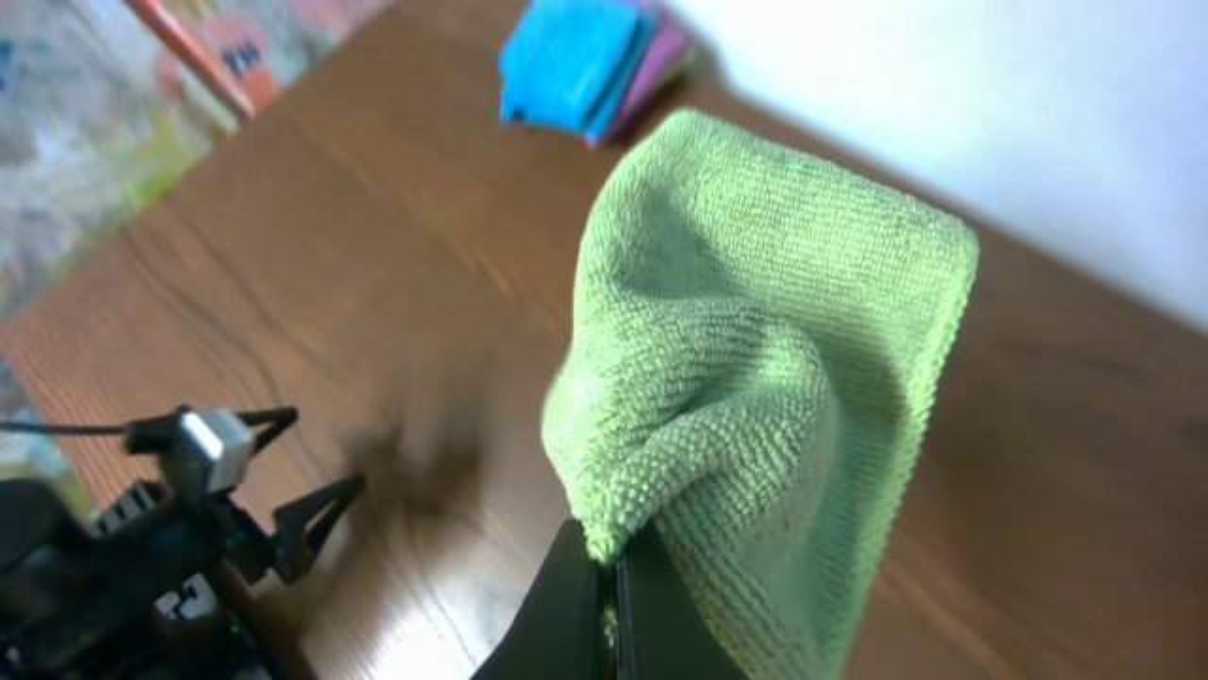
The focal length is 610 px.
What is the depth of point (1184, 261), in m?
0.501
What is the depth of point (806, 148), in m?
0.666
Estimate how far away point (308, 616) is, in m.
0.553
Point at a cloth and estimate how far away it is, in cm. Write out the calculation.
Position in the image: (572, 53)
Endpoints: (502, 52), (631, 74)
Span in pixels = √((631 − 502)² + (74 − 52)²) = 131 px
Actual span ≈ 14.3 cm
Depth = focal length × actual span ÷ span in pixels = 610 × 14.3 ÷ 131 = 66.6 cm
